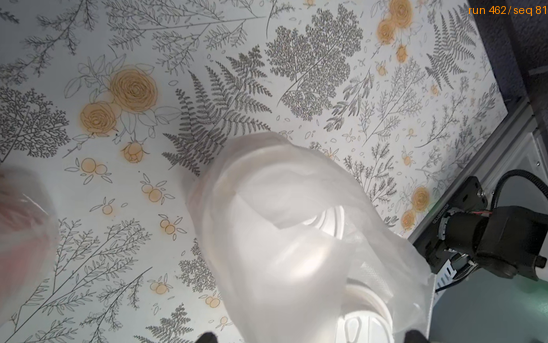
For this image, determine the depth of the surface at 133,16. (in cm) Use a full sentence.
The range from the camera to the surface at 133,16 is 28.7 cm.
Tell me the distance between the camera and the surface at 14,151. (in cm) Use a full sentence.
The surface at 14,151 lies at roughly 26.3 cm from the camera.
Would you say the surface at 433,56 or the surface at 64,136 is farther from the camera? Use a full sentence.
For the surface at 433,56 versus the surface at 64,136, the deeper object is the surface at 433,56.
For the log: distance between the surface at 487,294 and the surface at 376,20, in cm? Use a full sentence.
distance from the surface at 487,294 to the surface at 376,20 is roughly 51.9 cm
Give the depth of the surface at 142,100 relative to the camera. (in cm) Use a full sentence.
From the viewpoint of this photo, the surface at 142,100 is 29.0 cm away.
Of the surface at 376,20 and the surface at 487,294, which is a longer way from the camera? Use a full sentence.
Of the surface at 376,20 and the surface at 487,294, the one sitting further away is the surface at 487,294.
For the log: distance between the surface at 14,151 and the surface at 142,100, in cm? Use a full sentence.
In the real scene, the surface at 14,151 and the surface at 142,100 are separated by 10.9 cm, point to point.
